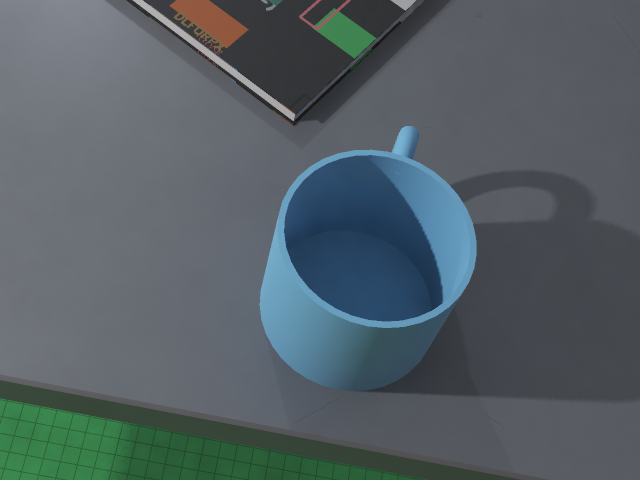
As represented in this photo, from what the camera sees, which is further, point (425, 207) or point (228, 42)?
point (228, 42)

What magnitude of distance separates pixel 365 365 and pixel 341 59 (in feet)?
0.64

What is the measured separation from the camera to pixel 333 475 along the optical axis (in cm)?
145.9

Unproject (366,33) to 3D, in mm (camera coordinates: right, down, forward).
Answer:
(27, -118, 611)

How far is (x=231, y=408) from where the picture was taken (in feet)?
1.65

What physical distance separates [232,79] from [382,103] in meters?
0.09

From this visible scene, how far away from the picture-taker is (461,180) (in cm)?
58.7

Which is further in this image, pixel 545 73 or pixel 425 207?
pixel 545 73

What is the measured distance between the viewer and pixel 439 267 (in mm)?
525

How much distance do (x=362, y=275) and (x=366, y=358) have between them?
7.2 centimetres

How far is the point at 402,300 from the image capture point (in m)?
0.54

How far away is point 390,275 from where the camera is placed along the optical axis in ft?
1.79

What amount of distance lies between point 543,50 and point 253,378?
27.7 centimetres

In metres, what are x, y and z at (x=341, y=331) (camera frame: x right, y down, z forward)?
(0.009, 0.040, 0.462)

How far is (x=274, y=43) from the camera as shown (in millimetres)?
598

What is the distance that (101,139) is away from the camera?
564 millimetres

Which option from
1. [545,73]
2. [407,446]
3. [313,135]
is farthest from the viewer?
[545,73]
